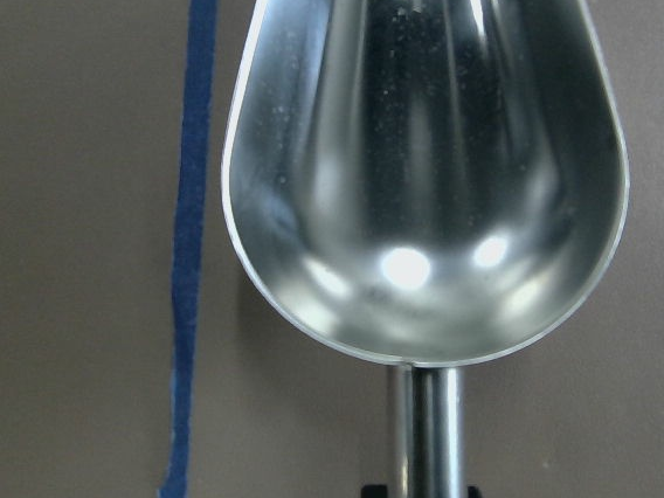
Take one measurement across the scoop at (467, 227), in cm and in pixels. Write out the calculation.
Actual span ≈ 10.5 cm
Edges: (228, 227), (621, 227)
Apparent span = 621 - 228 = 393 px
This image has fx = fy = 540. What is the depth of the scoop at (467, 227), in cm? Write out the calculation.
Distance from the camera = focal length * actual span / apparent span = 540 * 10.5 / 393 = 14.4 cm
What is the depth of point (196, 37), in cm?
19.0
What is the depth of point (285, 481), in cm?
18.0
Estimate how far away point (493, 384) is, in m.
0.183
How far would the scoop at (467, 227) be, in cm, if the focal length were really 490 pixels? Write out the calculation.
Distance from the camera = focal length * actual span / apparent span = 490 * 10.5 / 393 = 13.1 cm
